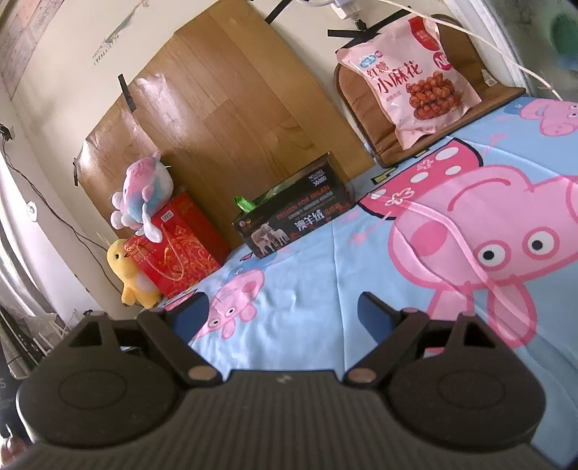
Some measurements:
point <370, 36> depth estimate (inches) ... 17.6
point <289, 278> depth estimate (inches) ... 13.8
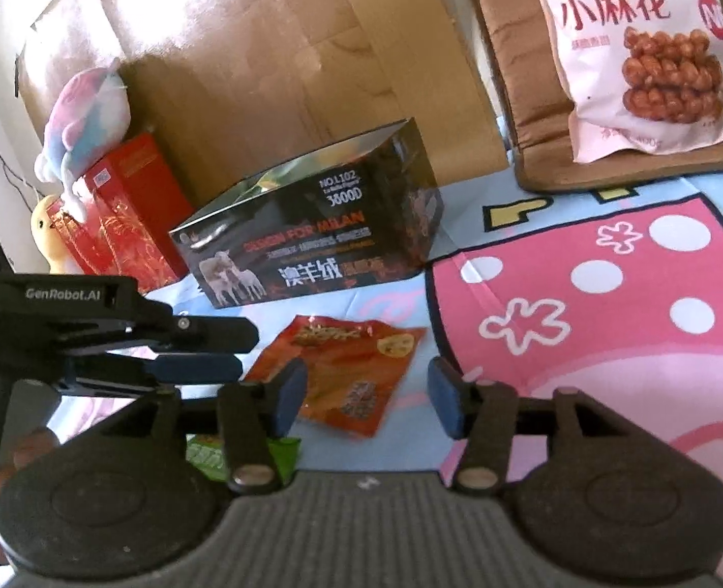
point <146, 17> depth estimate (inches) ... 13.2
point <349, 461> depth estimate (inches) ... 5.7
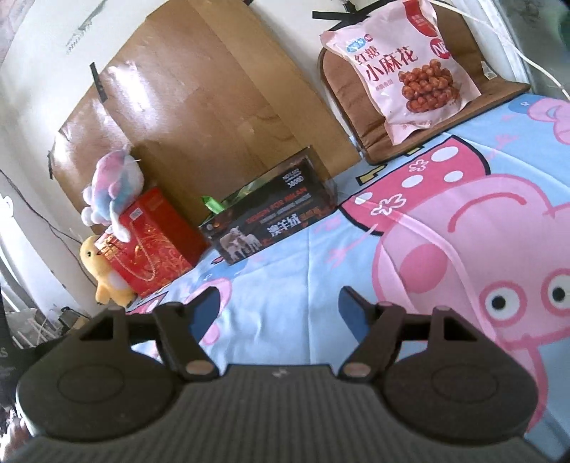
point <378, 63> depth estimate (inches) ... 13.6
point <471, 395> depth estimate (inches) ... 1.5
